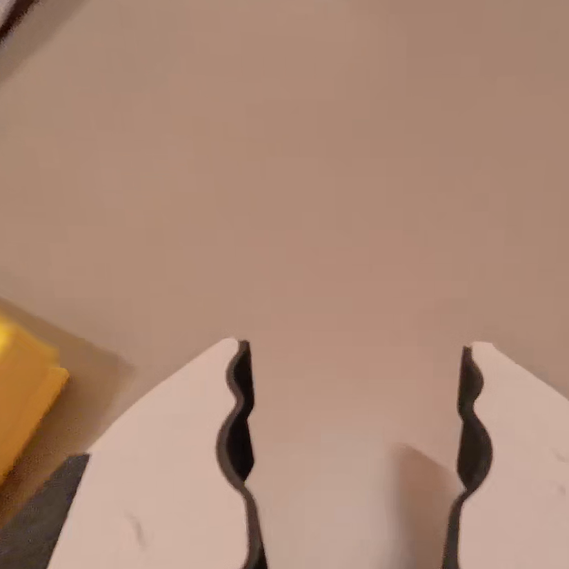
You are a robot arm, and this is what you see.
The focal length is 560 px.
### how much further back is the spot at pixel (567, 16) compared to the spot at pixel (568, 218)
a. 7.3 centimetres
b. 5.0 centimetres
b. 5.0 centimetres

### how much further back is the spot at pixel (561, 329) compared to the spot at pixel (529, 547)
a. 7.4 centimetres
b. 12.5 centimetres
b. 12.5 centimetres

### how much further back is the spot at pixel (182, 179) compared to the spot at pixel (445, 233)
a. 25.0 centimetres
b. 8.0 centimetres
c. 14.2 centimetres
b. 8.0 centimetres

### Is the spot at pixel (259, 329) nearer than 15 centimetres to the camera or not?
a. Yes
b. No
b. No

### Checking: how far is the spot at pixel (182, 179) from the spot at pixel (259, 329)?
a. 7.0 centimetres
b. 10.5 centimetres
c. 15.7 centimetres
b. 10.5 centimetres

### Estimate the distance that separates the spot at pixel (529, 547) and the spot at pixel (561, 329).
a. 4.3 centimetres
b. 7.9 centimetres
c. 14.3 centimetres
c. 14.3 centimetres

